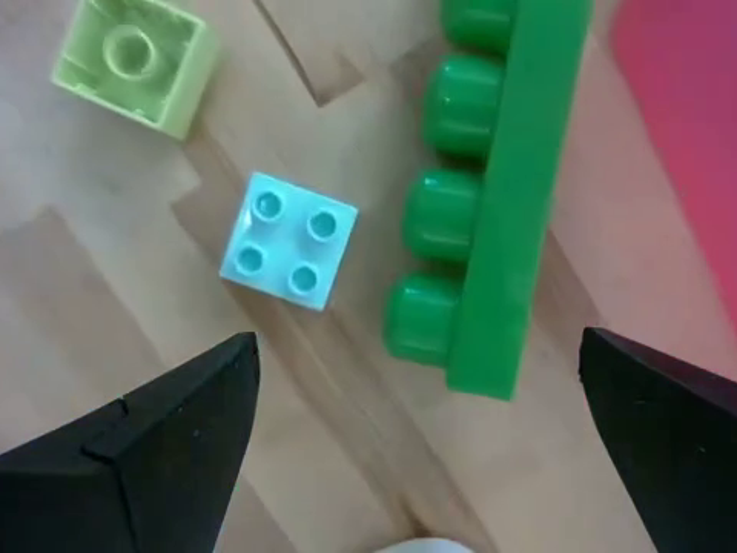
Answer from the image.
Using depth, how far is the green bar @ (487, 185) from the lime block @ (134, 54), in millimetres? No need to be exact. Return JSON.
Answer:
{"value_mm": 102}
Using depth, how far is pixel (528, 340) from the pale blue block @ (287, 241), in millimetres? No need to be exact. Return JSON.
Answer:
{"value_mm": 86}
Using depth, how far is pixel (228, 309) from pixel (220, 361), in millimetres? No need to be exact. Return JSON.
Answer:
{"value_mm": 78}
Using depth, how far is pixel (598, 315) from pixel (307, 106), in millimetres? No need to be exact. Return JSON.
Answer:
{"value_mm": 118}
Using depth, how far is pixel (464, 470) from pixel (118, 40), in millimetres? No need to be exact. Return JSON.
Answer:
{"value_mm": 168}
